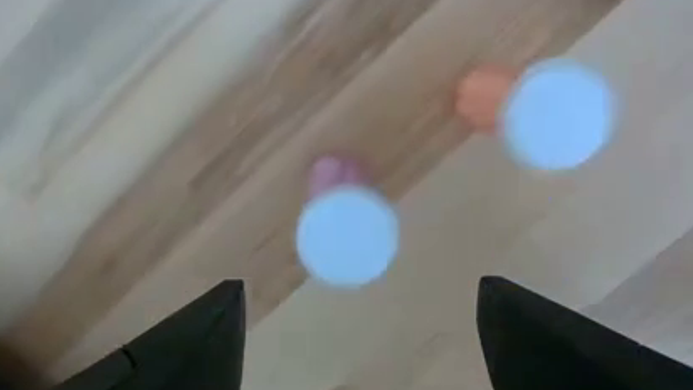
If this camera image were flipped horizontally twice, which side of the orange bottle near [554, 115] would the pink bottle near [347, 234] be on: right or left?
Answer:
Left.
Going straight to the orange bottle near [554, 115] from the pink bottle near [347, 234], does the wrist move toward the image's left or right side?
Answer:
Right.
